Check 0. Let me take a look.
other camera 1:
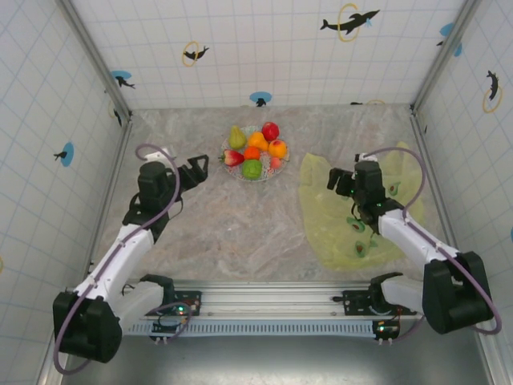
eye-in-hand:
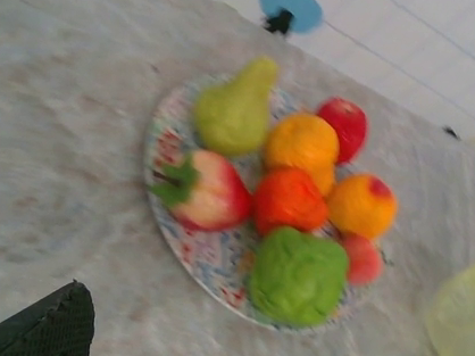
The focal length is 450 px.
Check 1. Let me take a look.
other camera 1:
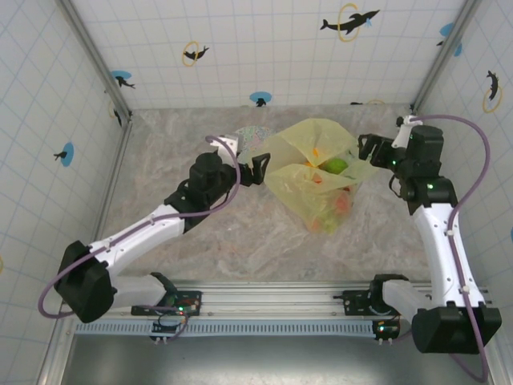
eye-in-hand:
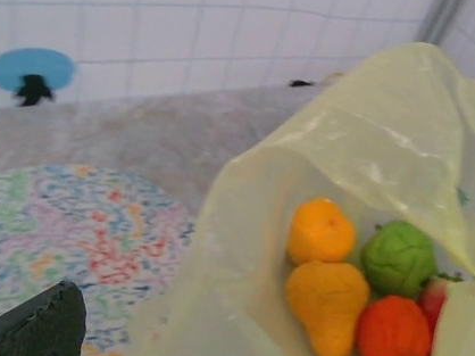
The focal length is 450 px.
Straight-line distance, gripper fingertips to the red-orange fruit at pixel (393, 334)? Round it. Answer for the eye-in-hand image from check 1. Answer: 29cm
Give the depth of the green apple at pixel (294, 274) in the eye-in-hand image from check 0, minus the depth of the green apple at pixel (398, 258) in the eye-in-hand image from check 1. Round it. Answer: -10cm
